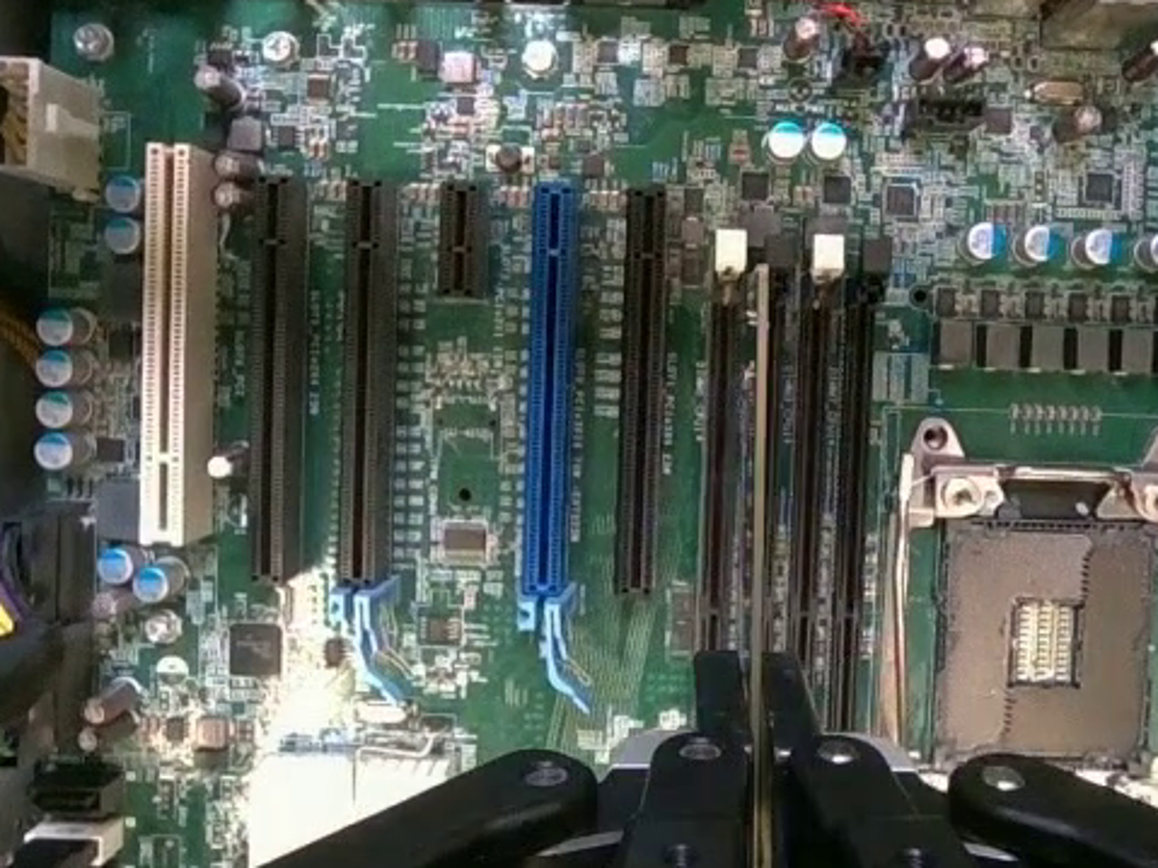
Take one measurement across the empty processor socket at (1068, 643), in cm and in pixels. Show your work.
Real size ~ 4.8 cm
Edge pixels: (944, 641), (1147, 645)
Size in pixels = sqrt((1147 - 944)**2 + (645 - 641)**2) = 203 px
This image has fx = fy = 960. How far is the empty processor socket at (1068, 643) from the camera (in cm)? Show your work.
Depth = focal length * real size / size in pixels = 960 * 4.8 / 203 = 22.7 cm
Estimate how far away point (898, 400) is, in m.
0.22
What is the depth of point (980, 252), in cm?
20.9
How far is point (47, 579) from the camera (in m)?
0.20
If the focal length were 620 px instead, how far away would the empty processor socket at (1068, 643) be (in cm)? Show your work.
Depth = focal length * real size / size in pixels = 620 * 4.8 / 203 = 14.7 cm
